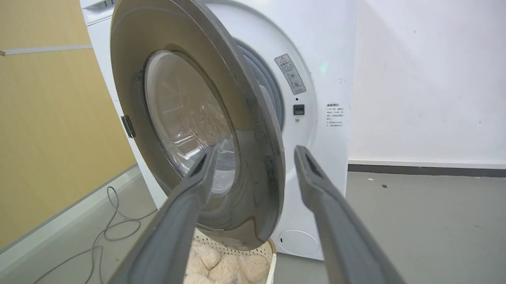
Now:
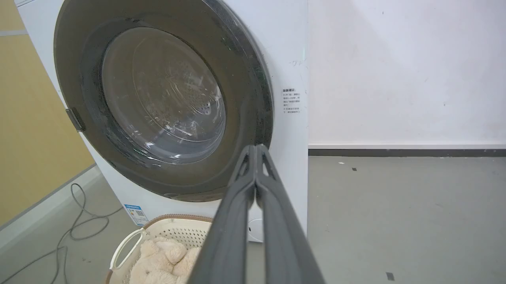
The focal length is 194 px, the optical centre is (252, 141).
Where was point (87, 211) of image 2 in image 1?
[120, 213]
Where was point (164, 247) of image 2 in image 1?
[199, 252]
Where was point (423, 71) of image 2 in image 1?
[458, 88]
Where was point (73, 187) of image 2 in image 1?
[109, 189]
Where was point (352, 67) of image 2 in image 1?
[384, 83]
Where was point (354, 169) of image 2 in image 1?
[384, 186]
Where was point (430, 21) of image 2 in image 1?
[464, 39]
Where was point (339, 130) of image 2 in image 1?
[368, 146]
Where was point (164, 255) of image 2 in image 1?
[200, 259]
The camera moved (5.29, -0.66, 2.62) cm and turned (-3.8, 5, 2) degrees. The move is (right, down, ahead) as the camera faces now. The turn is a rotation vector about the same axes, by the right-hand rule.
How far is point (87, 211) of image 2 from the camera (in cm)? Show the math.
Same point in image 1: (120, 213)
Lens distortion: too large to triangulate
Depth ≈ 87.0 cm
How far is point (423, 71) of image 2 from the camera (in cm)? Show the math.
Same point in image 1: (458, 88)
Lens distortion: too large to triangulate
Depth ≈ 72.0 cm
